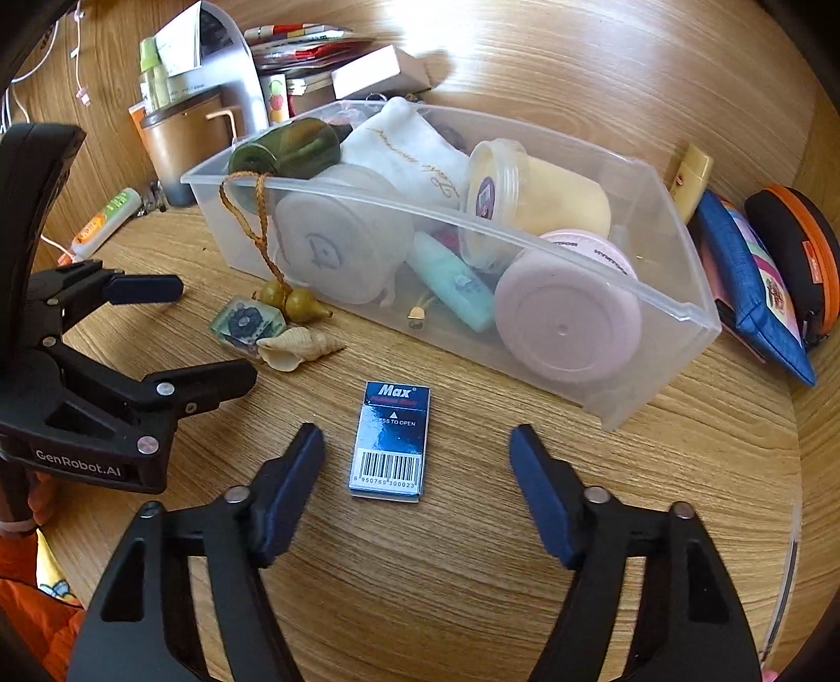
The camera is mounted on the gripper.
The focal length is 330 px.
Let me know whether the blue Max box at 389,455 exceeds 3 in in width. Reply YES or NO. NO
